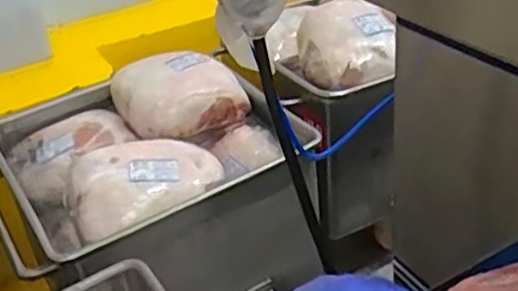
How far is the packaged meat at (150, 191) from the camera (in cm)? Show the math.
Endpoints: (69, 215), (207, 150)
Actual size: about 33.4 cm
Size in pixels = sqrt((207 - 69)^2 + (215 - 150)^2) = 153 px
Focal length: about 640 px
Distance from the camera = focal length * actual size / size in pixels = 640 * 33.4 / 153 = 139.7 cm
